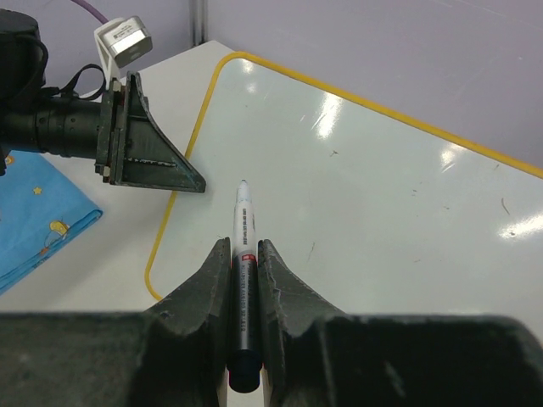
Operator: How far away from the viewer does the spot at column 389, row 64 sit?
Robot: 0.629 m
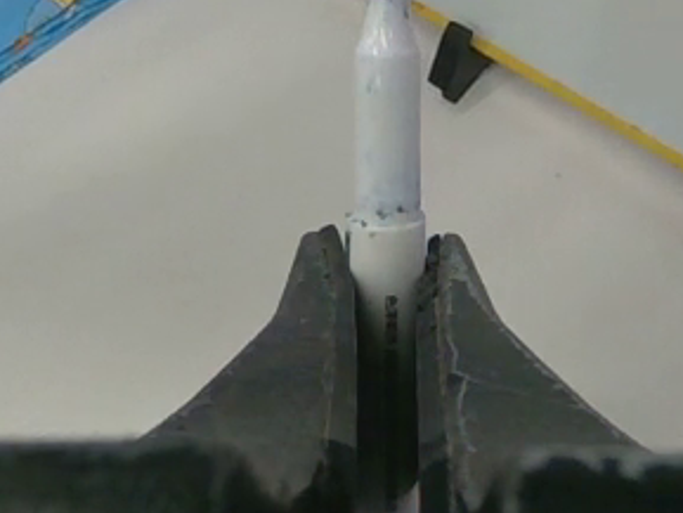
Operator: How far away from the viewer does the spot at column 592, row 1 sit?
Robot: 0.417 m
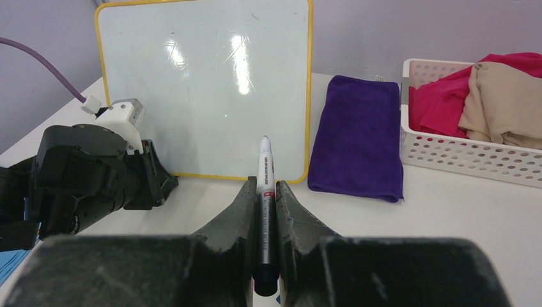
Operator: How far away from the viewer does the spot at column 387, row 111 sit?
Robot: 0.542 m
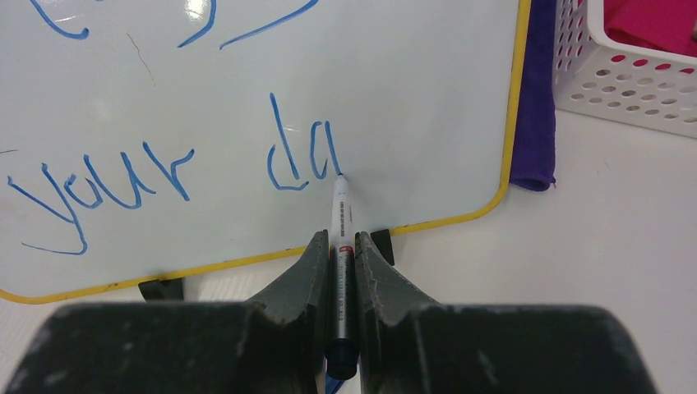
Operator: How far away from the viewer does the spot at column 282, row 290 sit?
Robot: 0.085 m
